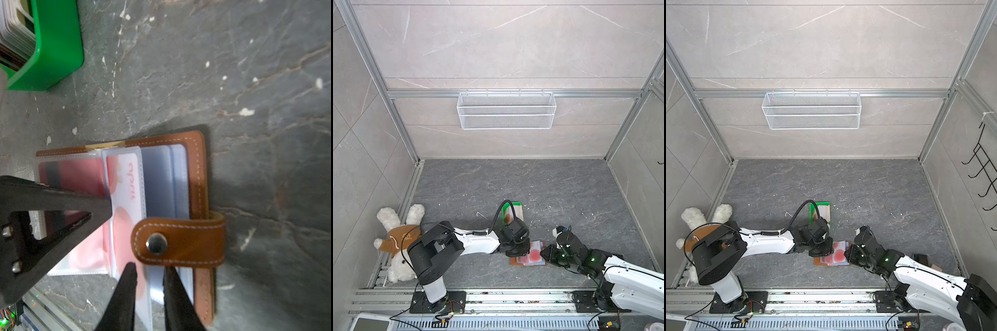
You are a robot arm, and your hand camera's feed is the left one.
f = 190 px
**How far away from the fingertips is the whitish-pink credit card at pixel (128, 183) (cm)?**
5 cm.

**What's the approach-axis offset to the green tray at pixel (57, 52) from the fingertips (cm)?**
9 cm.

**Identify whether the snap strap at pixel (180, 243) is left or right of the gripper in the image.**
Right.

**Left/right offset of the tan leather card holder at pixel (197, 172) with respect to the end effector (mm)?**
Right: 27 mm.

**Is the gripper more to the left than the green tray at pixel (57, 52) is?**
No.

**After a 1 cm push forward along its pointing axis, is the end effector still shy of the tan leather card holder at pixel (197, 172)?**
Yes.

